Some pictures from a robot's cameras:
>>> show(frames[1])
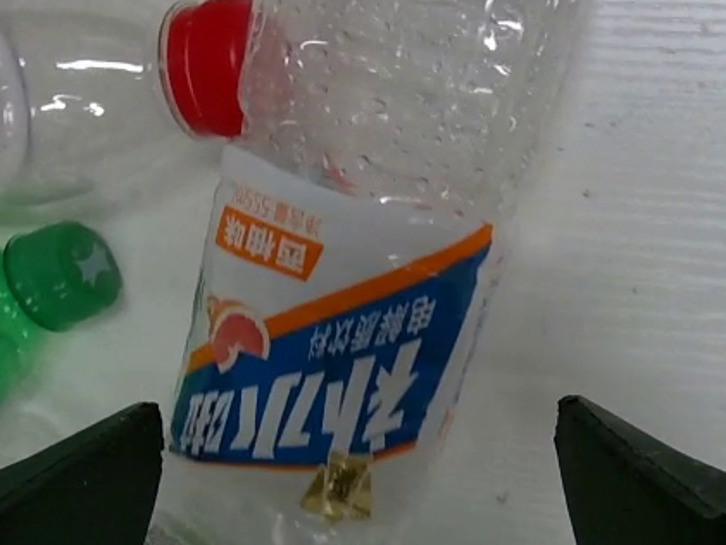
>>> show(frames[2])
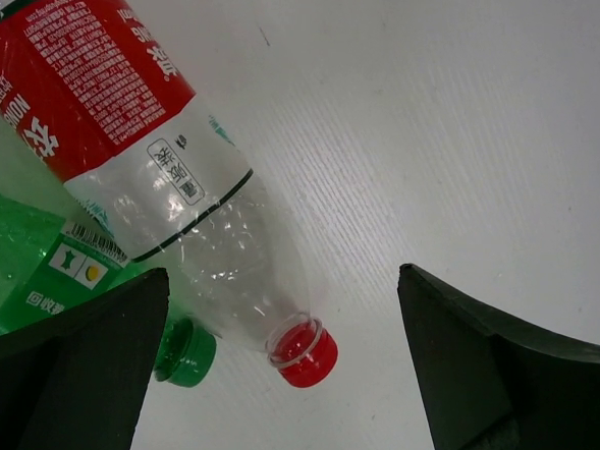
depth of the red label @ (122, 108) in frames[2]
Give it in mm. 137 mm
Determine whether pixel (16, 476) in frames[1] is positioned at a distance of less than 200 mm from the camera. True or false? True
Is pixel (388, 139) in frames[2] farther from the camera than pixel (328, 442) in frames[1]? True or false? True
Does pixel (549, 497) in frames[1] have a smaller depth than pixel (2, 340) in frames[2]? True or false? False
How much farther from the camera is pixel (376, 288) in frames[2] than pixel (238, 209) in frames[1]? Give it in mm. 103 mm
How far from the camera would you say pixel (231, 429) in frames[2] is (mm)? 236 mm
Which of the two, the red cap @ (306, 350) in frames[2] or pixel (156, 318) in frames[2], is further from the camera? The red cap @ (306, 350) in frames[2]
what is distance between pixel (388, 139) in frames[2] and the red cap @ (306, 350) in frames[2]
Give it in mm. 122 mm
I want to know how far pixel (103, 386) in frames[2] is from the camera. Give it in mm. 99 mm
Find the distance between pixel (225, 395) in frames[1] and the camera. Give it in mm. 143 mm
